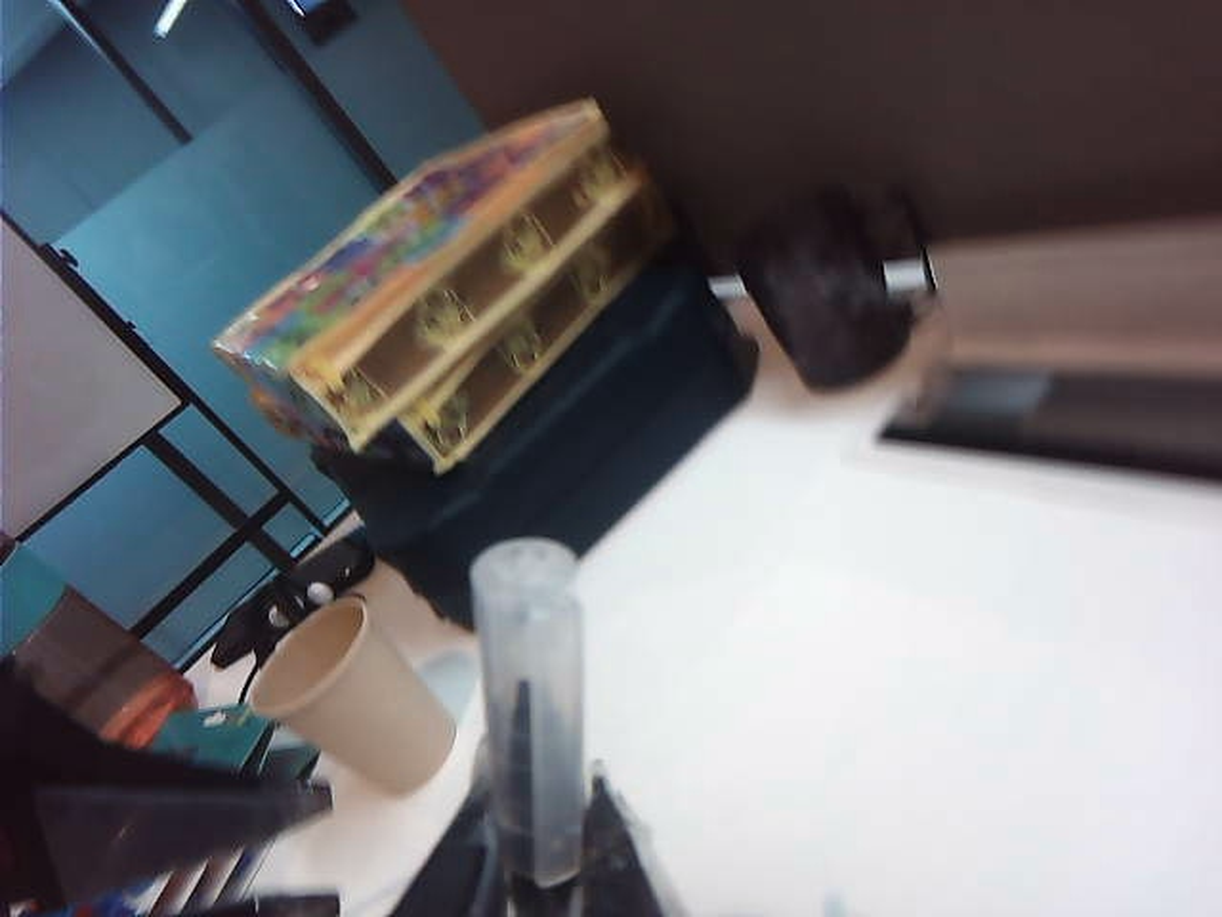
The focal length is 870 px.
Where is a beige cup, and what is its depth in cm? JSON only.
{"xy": [333, 682], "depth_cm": 43.2}
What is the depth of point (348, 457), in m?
0.686
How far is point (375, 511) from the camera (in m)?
0.575
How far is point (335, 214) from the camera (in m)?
3.064
